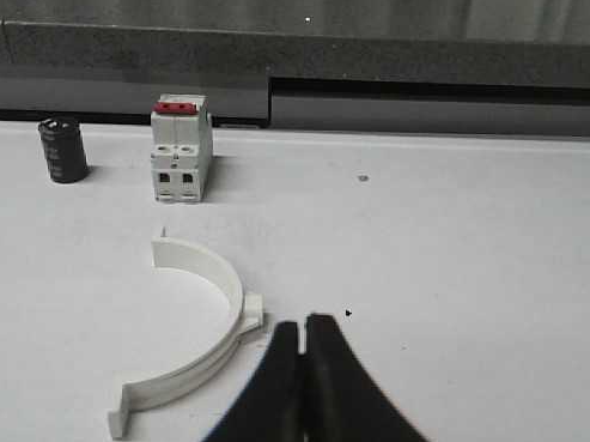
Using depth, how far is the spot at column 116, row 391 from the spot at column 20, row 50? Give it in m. 0.368
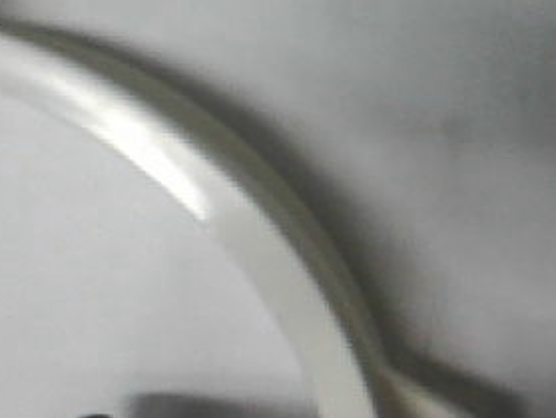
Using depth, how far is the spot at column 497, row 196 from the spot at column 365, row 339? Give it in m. 0.026
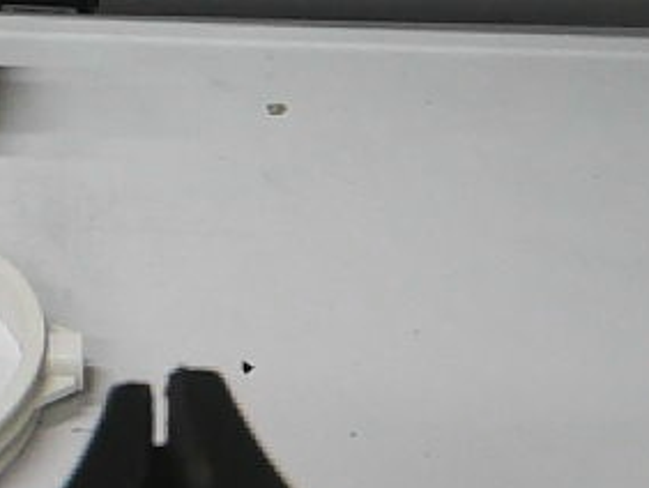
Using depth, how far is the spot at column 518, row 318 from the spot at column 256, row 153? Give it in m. 0.131
